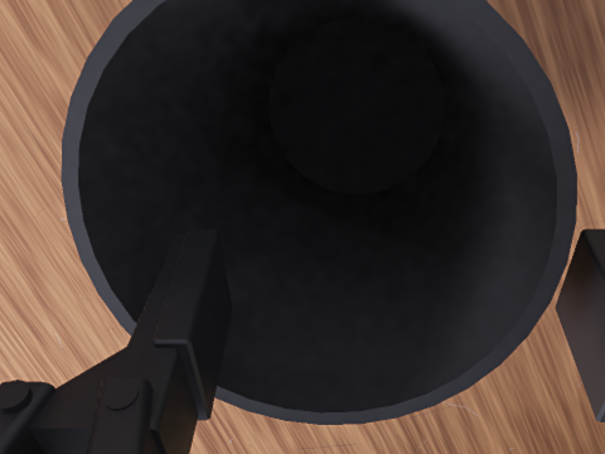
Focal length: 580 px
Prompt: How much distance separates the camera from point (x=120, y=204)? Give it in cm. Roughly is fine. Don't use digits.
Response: Eleven centimetres

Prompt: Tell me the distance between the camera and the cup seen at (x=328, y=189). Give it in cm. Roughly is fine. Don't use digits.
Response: Nineteen centimetres

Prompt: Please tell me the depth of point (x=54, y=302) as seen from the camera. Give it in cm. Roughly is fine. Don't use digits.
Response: Twenty-three centimetres

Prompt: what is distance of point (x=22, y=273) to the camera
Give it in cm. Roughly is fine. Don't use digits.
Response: Twenty-three centimetres

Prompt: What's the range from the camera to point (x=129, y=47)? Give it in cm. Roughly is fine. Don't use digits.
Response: Nine centimetres

